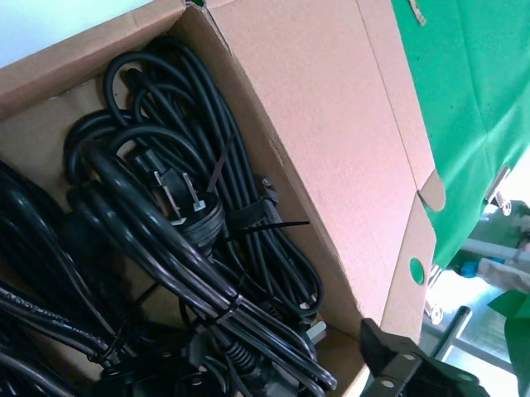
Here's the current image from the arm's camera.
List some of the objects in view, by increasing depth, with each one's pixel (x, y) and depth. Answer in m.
1. black power cable: [79, 303], 0.144 m
2. black power cable: [164, 174], 0.169 m
3. cardboard box: [321, 98], 0.205 m
4. metal clamp: [493, 194], 0.462 m

